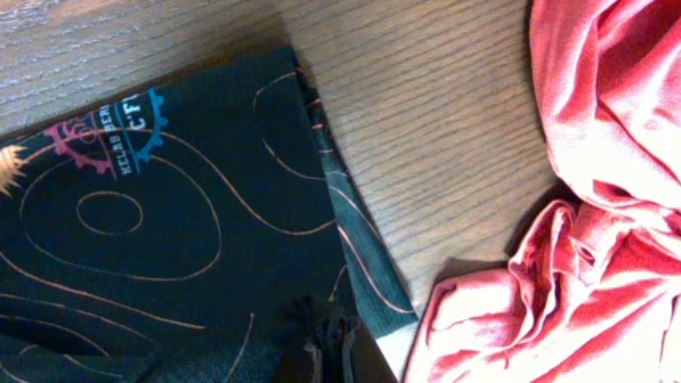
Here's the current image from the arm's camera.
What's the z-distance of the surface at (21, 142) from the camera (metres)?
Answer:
I'd estimate 0.155 m.
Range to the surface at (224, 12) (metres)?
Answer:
Roughly 0.155 m.
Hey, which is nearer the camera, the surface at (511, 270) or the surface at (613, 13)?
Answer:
Looks like the surface at (613, 13).
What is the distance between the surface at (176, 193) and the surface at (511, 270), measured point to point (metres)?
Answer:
I get 0.173 m.
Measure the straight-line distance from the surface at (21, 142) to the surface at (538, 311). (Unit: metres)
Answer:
Somewhere around 0.251 m.
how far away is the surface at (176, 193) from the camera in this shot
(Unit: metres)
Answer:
It's about 0.176 m away.
